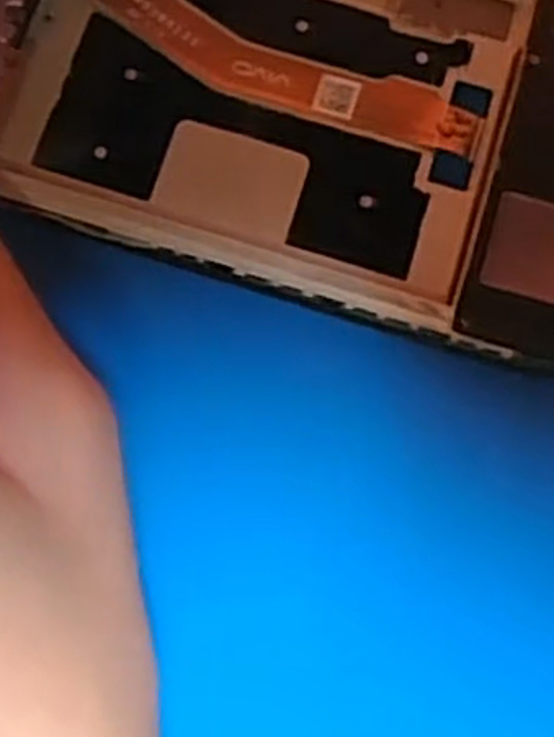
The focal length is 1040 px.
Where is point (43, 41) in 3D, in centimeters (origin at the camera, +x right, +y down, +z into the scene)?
(-4.1, -5.8, 17.8)

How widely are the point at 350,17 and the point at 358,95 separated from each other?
0.015 metres

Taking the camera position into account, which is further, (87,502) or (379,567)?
(379,567)

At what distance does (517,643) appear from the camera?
17.1 cm

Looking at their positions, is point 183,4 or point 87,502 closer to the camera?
point 87,502

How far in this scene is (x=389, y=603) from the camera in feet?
0.556

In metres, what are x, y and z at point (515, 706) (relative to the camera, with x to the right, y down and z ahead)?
(0.036, 0.051, 0.169)

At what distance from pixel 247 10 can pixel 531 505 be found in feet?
0.321

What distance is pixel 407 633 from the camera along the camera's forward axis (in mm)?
169

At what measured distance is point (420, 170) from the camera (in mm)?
178

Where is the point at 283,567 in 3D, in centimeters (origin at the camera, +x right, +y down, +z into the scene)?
(0.1, 3.1, 16.9)

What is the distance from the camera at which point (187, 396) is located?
17.4cm

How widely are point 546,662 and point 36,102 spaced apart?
0.407ft

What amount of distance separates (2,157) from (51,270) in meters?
0.021

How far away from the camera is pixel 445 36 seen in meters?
0.182

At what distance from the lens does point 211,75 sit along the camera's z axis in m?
0.179

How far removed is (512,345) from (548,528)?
3.0 cm

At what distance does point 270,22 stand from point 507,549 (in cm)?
9.8

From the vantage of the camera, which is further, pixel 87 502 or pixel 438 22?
pixel 438 22

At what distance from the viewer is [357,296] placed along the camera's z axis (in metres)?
0.171

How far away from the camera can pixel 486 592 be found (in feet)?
0.561
